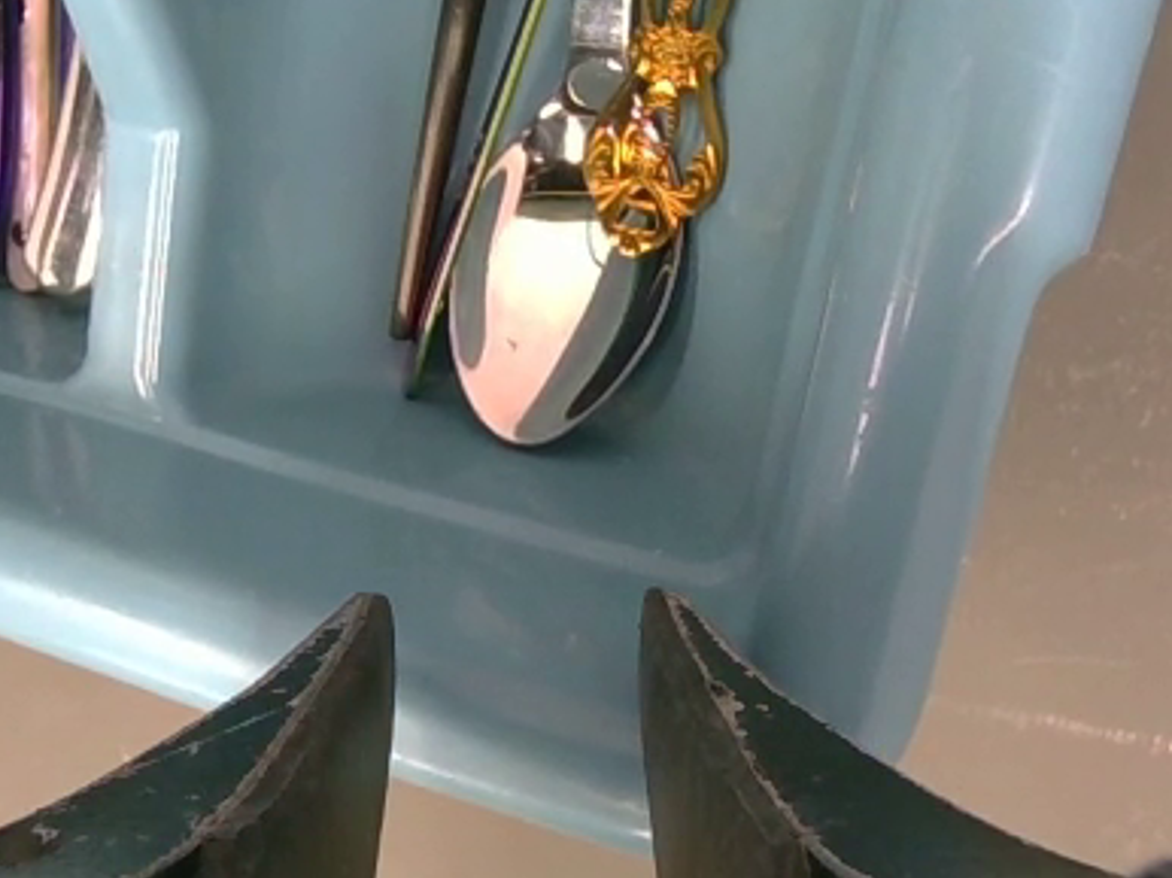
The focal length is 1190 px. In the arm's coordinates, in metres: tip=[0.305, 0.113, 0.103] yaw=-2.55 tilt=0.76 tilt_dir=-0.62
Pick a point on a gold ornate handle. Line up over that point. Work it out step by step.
Gold ornate handle: at (645, 189)
Where the gripper would land: (597, 547)
Offset right in the picture ≈ -0.002 m
Offset up in the picture ≈ 0.056 m
Picture right, in the arm's axes = (cos(yaw), sin(yaw)) = (cos(-2.55), sin(-2.55)) = (-0.830, -0.558)
Picture up, in the arm's axes = (-sin(yaw), cos(yaw)) = (0.558, -0.830)
Move = offset right * picture right + offset up * picture up = -0.002 * (-0.830, -0.558) + 0.056 * (0.558, -0.830) = (0.033, -0.045) m
Target = tip + move = (0.305, 0.113) + (0.033, -0.045) = (0.338, 0.068) m
Distance to move = sqrt(0.033^2 + (-0.045)^2) = 0.056 m
Lined up already (within 0.02 m)? 0.056 >= 0.02, so no
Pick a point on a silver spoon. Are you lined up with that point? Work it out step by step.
Silver spoon: at (557, 311)
Where the gripper would land: (597, 547)
Offset right in the picture ≈ -0.017 m
Offset up in the picture ≈ 0.034 m
Picture right, in the arm's axes = (cos(yaw), sin(yaw)) = (cos(-2.55), sin(-2.55)) = (-0.830, -0.558)
Picture up, in the arm's axes = (-sin(yaw), cos(yaw)) = (0.558, -0.830)
Move = offset right * picture right + offset up * picture up = -0.017 * (-0.830, -0.558) + 0.034 * (0.558, -0.830) = (0.033, -0.019) m
Target = tip + move = (0.305, 0.113) + (0.033, -0.019) = (0.338, 0.094) m
Distance to move = sqrt(0.033^2 + (-0.019)^2) = 0.038 m
Lined up (within 0.02 m)? 0.038 >= 0.02, so no
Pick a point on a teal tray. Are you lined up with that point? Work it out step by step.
Teal tray: at (144, 484)
Where the gripper would land: (597, 547)
Offset right in the picture ≈ -0.073 m
Offset up in the picture ≈ 0.007 m
Picture right, in the arm's axes = (cos(yaw), sin(yaw)) = (cos(-2.55), sin(-2.55)) = (-0.830, -0.558)
Picture up, in the arm's axes = (-sin(yaw), cos(yaw)) = (0.558, -0.830)
Move = offset right * picture right + offset up * picture up = -0.073 * (-0.830, -0.558) + 0.007 * (0.558, -0.830) = (0.064, 0.035) m
Target = tip + move = (0.305, 0.113) + (0.064, 0.035) = (0.369, 0.148) m
Distance to move = sqrt(0.064^2 + 0.035^2) = 0.073 m
Lined up (within 0.02 m)? 0.073 >= 0.02, so no
